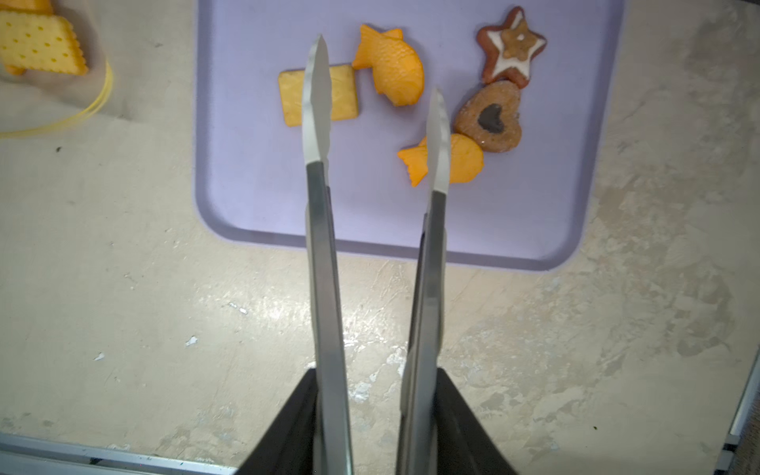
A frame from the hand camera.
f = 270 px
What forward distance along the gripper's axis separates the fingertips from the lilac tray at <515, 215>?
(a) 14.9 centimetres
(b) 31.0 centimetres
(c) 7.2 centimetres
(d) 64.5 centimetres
a
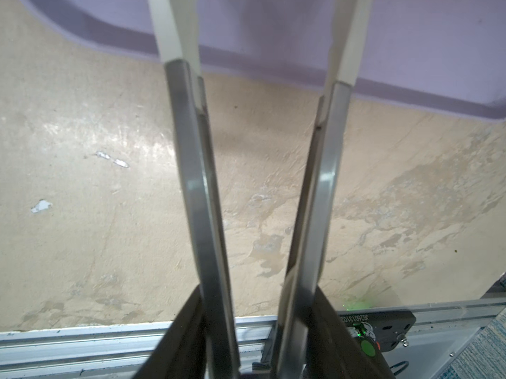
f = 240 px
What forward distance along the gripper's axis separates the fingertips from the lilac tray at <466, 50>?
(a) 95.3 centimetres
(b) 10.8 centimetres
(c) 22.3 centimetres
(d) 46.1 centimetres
b
